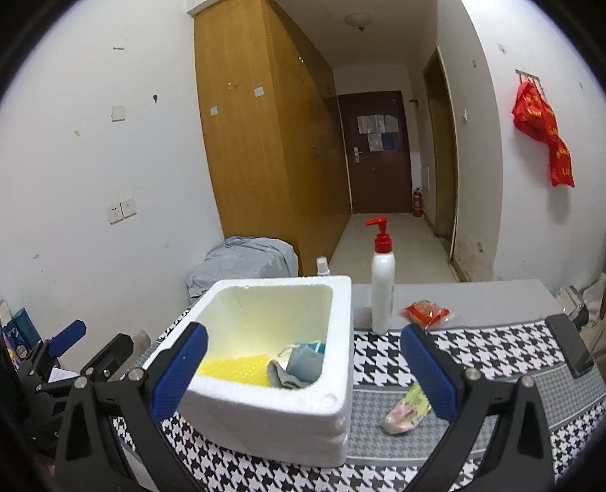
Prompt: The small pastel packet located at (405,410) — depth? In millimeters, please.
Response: ~205 mm

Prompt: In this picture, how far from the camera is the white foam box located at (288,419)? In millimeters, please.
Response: ~124 mm

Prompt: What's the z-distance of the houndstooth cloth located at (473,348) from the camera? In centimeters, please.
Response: ~28.4 cm

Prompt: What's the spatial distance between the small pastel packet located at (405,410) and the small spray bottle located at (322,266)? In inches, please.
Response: ~10.3 in

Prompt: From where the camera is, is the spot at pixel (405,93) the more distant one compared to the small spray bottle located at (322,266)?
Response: yep

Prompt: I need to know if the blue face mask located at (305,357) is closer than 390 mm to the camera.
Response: yep

